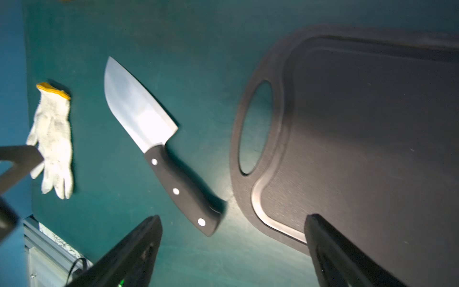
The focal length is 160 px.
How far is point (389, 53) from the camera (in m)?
0.130
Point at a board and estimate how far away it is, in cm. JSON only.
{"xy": [372, 136], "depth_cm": 13.9}
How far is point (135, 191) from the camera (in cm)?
24.4
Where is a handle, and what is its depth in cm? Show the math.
Location: (211, 218)
Edge pixels: (148, 149), (215, 229)
Span in the image = sqrt((215 - 148)**2 + (229 - 149)**2) = 104 px
True span ~ 12.6 cm
Distance from the camera = focal length * true span / span in the image = 160 * 12.6 / 104 = 19.4 cm
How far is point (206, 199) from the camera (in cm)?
20.3
